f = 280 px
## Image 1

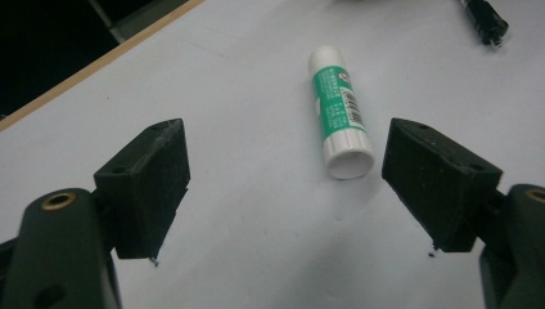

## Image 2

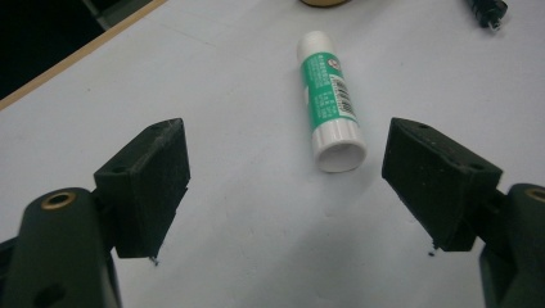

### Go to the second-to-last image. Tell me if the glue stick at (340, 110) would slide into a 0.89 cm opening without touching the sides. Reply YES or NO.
NO

